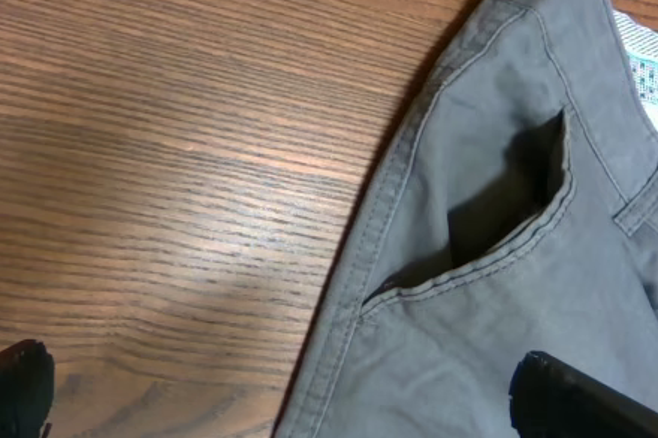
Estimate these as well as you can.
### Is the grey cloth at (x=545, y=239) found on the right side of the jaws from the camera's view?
Yes.

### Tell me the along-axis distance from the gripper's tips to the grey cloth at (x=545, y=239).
Roughly 12.1 cm.

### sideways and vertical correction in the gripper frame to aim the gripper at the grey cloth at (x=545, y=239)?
Right 12.0 cm, then down 4.4 cm.

